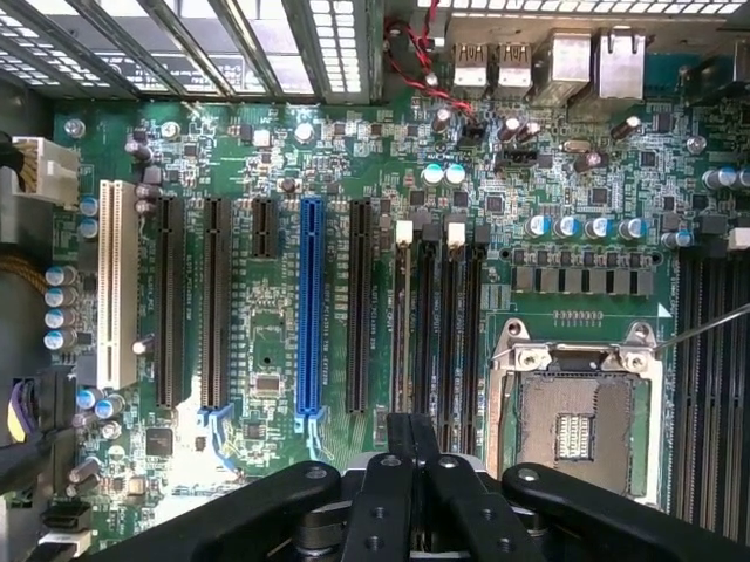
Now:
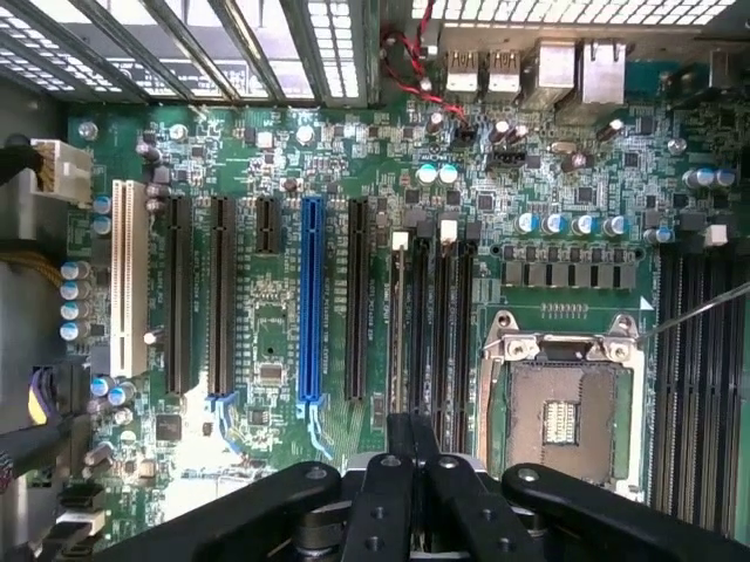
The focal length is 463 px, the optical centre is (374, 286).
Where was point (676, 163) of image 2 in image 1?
[696, 162]
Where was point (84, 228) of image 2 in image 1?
[71, 231]
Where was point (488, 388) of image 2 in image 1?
[498, 400]
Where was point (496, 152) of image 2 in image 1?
[505, 151]
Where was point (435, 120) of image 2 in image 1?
[441, 116]
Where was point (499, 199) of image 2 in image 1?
[509, 201]
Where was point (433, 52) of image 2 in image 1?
[439, 44]
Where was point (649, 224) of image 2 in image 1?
[667, 227]
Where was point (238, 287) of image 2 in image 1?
[233, 293]
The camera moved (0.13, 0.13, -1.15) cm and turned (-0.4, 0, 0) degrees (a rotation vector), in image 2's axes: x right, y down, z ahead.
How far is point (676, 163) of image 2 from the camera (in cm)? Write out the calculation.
In image 1: (696, 162)
Lens distortion: small
Without the rotation = (696, 162) rotated by (0.4, 0, 0) degrees = (697, 159)
Disparity in x = 697 - 676 = 21 px
Pixels from centre = 697 - 374 = 323 px
Depth = (focal length * move right - pixels from centre * move ahead) / disparity = (463 * 0.13 - 323 * (-1.15)) / 21 = (60.19 - (-371.45)) / 21 = 431.64 / 21 = 20.6 cm
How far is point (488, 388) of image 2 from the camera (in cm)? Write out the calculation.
In image 1: (498, 400)
Lens distortion: small
Without the rotation = (498, 400) rotated by (0.4, 0, 0) degrees = (498, 397)
Disparity in x = 498 - 488 = 10 px
Pixels from centre = 498 - 374 = 124 px
Depth = (focal length * move right - pixels from centre * move ahead) / disparity = (463 * 0.13 - 124 * (-1.15)) / 10 = (60.19 - (-142.6)) / 10 = 202.79 / 10 = 20.3 cm
